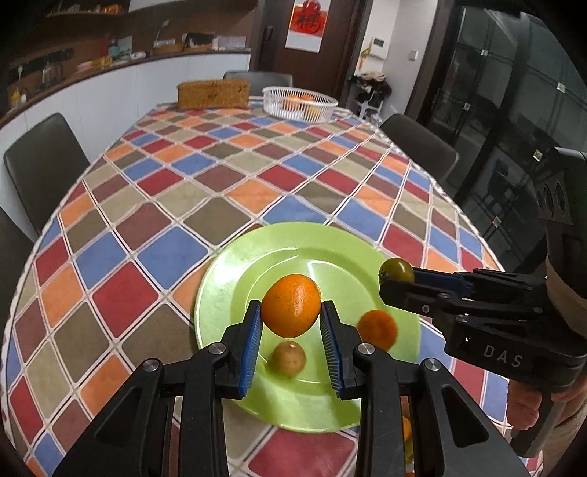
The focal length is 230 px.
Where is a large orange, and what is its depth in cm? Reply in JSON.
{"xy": [290, 305], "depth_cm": 10.5}
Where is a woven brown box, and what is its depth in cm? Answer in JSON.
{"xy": [212, 93], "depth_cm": 59.6}
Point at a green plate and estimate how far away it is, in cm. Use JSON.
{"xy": [341, 262], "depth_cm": 25.5}
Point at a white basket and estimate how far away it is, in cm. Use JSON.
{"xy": [282, 101], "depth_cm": 58.6}
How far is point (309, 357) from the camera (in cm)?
18.1
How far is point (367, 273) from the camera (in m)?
0.245
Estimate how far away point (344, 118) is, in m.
0.782
